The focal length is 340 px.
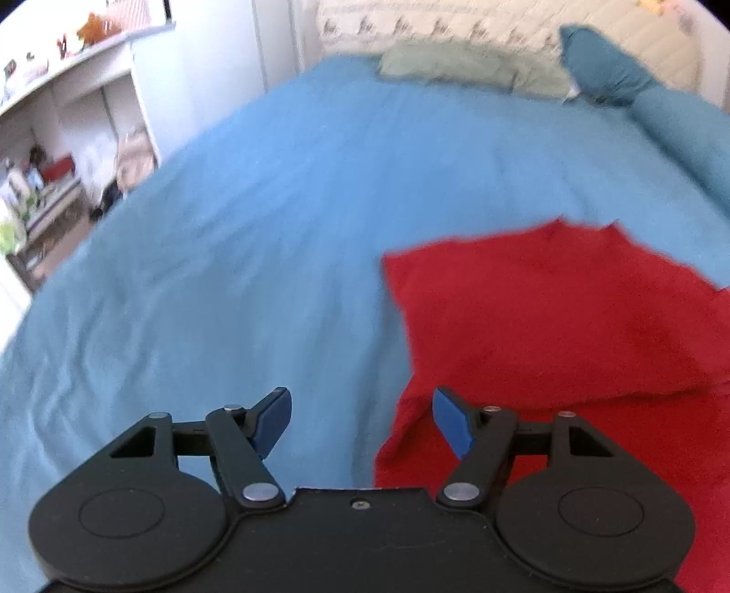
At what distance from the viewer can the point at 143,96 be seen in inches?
20.75

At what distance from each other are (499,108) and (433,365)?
728mm

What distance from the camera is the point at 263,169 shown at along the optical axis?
0.439 metres

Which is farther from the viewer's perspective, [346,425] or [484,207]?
[484,207]

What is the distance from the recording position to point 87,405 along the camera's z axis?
0.688 ft

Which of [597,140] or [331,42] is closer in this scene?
[597,140]

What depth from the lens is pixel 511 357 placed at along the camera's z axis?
0.750 feet

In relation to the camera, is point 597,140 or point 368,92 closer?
point 597,140

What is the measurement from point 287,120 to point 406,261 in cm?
48.3

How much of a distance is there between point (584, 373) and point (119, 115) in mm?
1186

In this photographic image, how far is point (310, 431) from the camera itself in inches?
8.07

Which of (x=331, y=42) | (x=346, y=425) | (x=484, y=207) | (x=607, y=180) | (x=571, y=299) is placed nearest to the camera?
(x=346, y=425)

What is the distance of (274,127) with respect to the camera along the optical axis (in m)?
0.555

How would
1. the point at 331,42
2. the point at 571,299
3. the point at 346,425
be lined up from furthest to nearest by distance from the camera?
the point at 331,42
the point at 571,299
the point at 346,425

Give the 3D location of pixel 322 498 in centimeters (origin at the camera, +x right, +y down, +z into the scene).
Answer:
(-0.8, 3.6, 6.0)

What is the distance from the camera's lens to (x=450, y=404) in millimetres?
119

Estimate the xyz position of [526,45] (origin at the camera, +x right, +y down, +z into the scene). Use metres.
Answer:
(0.634, -1.067, 0.906)

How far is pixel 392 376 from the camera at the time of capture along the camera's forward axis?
0.758 feet

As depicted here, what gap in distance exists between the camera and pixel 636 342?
225 mm

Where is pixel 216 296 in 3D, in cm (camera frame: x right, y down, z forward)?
(-13.3, -1.8, 28.3)

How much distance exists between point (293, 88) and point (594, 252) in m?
0.857

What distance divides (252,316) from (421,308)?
136mm

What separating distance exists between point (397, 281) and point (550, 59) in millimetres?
1157
